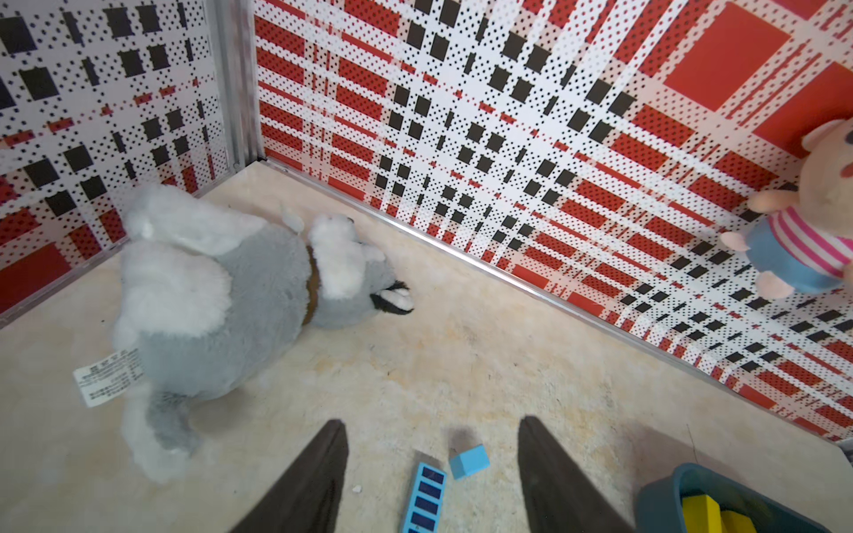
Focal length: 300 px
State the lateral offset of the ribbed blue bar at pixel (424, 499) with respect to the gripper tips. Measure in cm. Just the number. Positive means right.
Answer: -0.6
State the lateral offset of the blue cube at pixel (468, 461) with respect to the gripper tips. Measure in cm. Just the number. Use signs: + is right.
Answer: 3.5
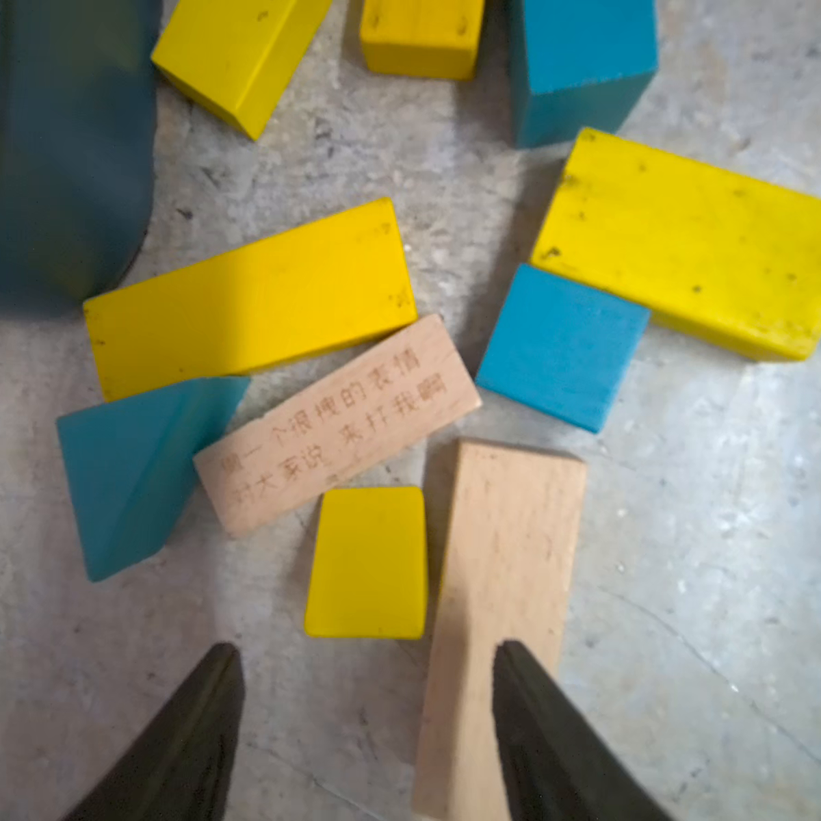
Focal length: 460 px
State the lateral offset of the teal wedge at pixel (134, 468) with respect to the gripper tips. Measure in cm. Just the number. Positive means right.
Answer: -5.5
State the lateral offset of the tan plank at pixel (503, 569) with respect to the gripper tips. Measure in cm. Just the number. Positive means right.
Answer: 3.3
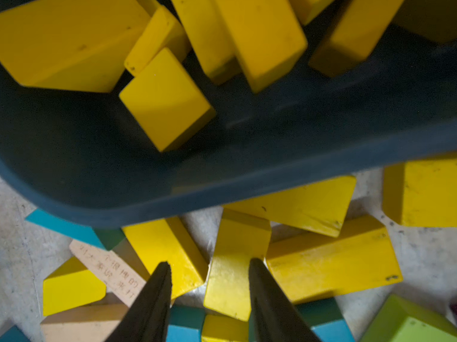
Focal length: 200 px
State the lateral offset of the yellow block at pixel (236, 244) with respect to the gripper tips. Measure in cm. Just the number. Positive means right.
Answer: 1.4
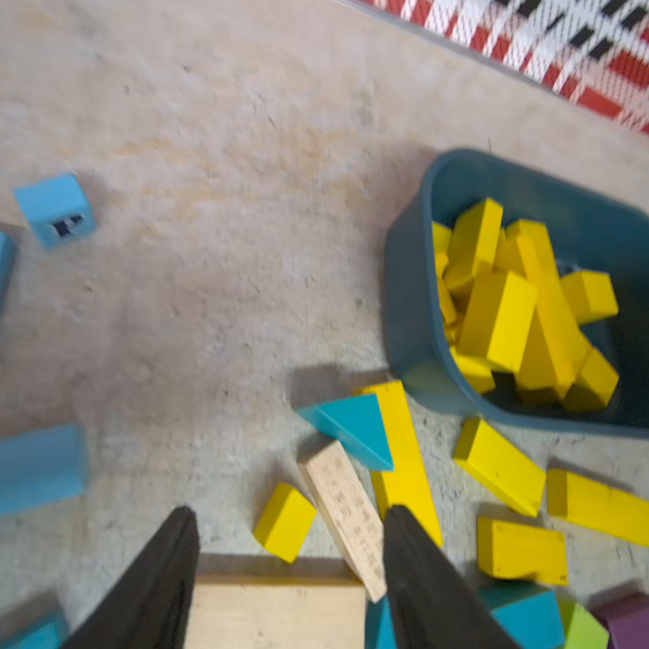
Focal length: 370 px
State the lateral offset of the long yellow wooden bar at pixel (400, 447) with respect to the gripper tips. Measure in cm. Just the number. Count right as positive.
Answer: 6.8
